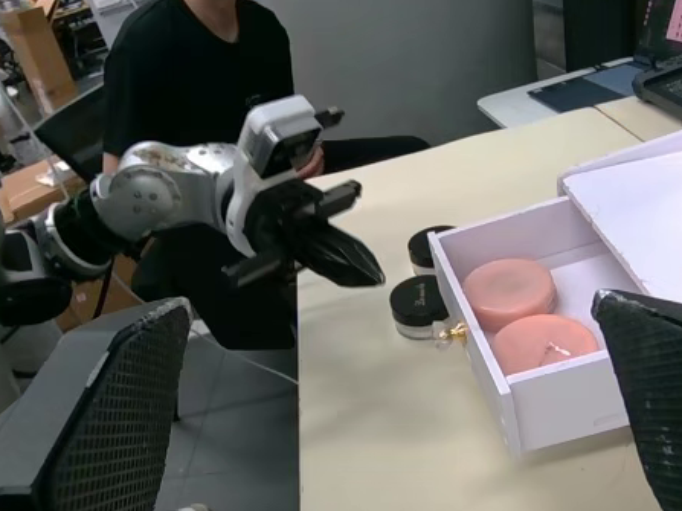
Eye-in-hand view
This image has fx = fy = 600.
**distance from camera to pixel 113,470? Round it. Tell me briefly.**
The camera is 3 inches from pixel 113,470.

**How far do you reckon pixel 624,374 is from pixel 211,153? Round it. Tell me briefly.**
~16 inches

**In three-dimensional space, how far apart are pixel 514,134 and pixel 611,311? Round it. Tell me briefly.**
Around 28 inches, point to point.

**Depth estimate for pixel 624,374, please. Round it. Tell me briefly.**
The camera is 4 inches from pixel 624,374.

**how far pixel 113,470 from pixel 432,214
Round it. Tell me briefly.**
Straight line: 23 inches.

**What is the depth value of pixel 218,197? Round it. Tell me briefly.**
Somewhere near 17 inches.

**How far back from the lens is pixel 611,311? Round it. Tell me briefly.**
Around 4 inches.

